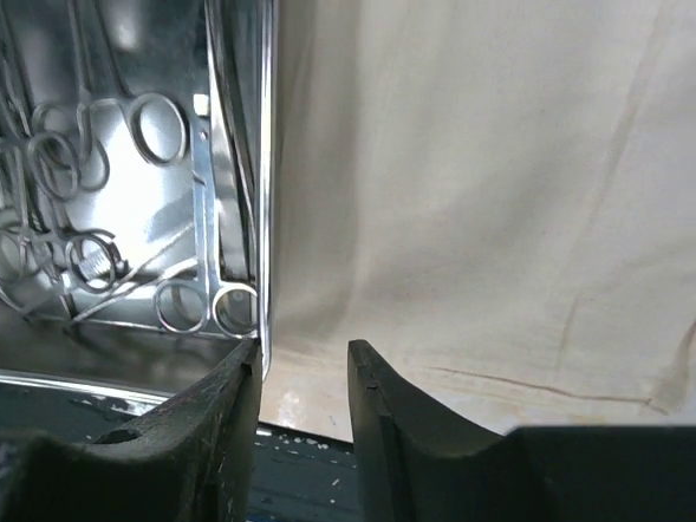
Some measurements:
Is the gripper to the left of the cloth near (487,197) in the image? Yes.
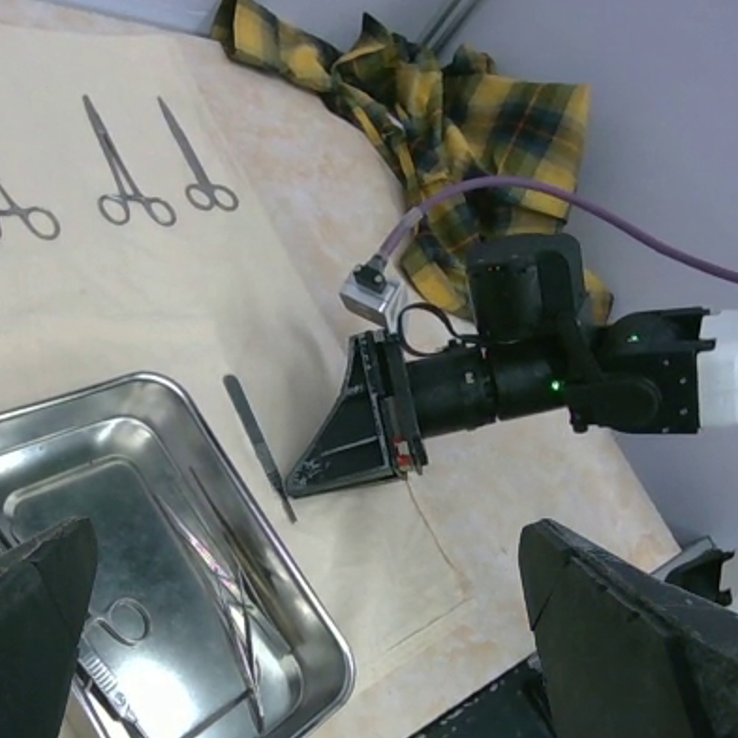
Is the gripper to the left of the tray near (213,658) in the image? No.
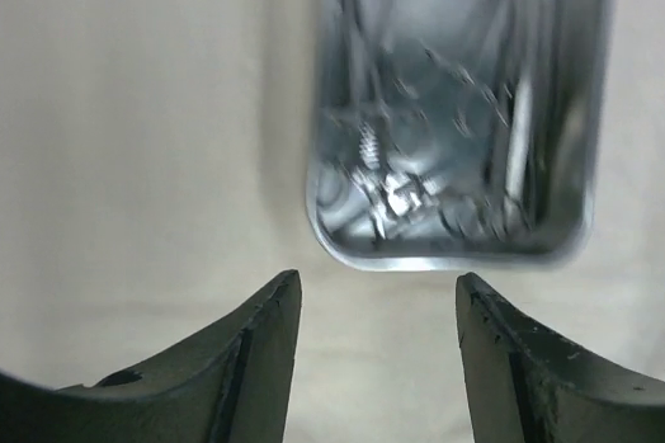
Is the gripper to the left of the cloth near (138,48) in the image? No.
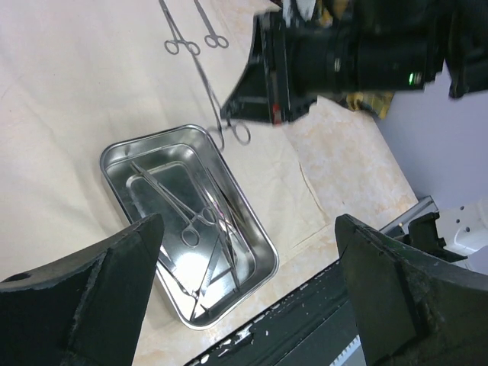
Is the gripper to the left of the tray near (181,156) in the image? No.
